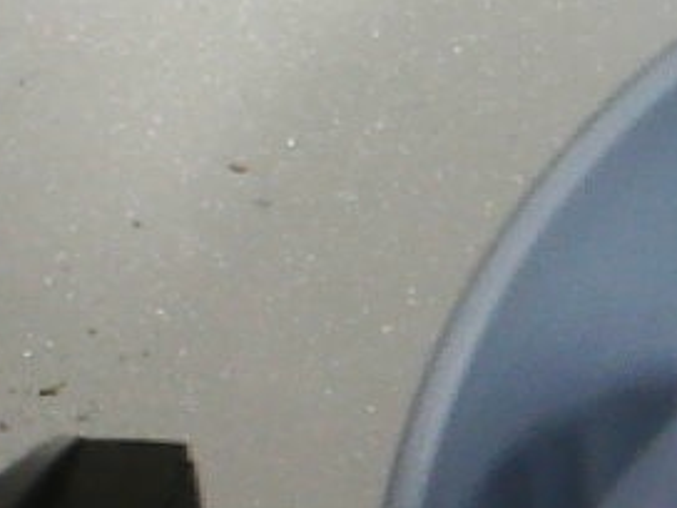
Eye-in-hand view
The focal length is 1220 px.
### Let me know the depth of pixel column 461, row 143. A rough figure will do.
16 centimeters

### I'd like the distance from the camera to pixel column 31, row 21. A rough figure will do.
16 centimeters

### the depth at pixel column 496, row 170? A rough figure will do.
16 centimeters

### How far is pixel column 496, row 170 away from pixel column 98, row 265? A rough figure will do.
5 centimeters

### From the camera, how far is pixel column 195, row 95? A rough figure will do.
16 centimeters

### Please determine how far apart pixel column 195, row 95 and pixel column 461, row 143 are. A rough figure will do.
4 centimeters

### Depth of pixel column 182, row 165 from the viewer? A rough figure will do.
16 centimeters

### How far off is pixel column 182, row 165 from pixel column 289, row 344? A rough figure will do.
3 centimeters

